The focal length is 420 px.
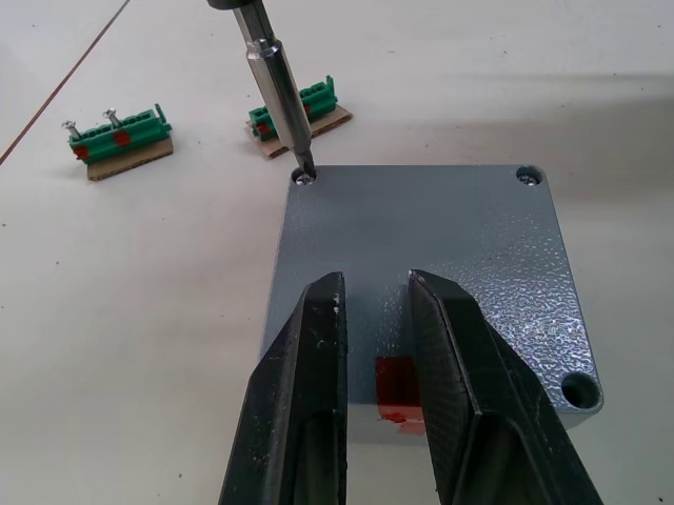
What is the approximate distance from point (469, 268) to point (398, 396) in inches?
1.54

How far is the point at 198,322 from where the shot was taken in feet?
0.547

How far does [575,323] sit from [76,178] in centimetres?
23.8

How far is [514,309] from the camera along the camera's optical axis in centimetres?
10.1

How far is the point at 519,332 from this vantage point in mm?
98

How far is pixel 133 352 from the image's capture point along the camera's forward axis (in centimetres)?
16.2

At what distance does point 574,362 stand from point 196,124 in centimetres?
22.3

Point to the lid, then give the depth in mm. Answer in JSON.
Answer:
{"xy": [421, 264], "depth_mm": 108}

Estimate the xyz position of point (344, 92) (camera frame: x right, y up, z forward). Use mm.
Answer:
(4, 94, 245)

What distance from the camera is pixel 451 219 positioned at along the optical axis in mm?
116

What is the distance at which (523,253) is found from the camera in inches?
4.30

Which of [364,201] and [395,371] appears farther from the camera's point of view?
[364,201]

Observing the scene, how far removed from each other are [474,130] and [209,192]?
0.461 ft

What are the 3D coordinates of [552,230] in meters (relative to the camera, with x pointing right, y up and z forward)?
(0.058, 0.005, 0.112)

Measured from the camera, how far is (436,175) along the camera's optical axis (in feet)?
0.407

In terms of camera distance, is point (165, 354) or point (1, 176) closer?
point (165, 354)

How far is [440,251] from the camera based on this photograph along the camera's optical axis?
110mm

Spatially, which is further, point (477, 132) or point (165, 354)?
point (477, 132)
